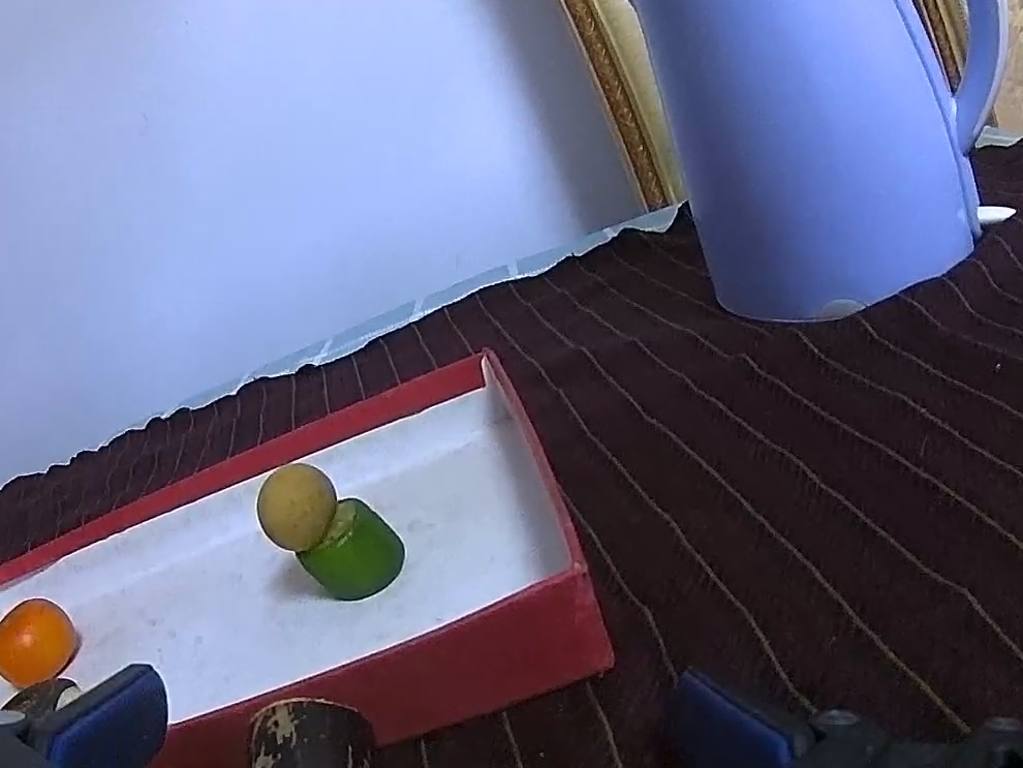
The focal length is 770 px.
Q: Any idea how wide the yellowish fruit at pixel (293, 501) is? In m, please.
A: 0.027m
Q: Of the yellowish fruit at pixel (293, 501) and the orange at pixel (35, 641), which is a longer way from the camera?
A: The orange
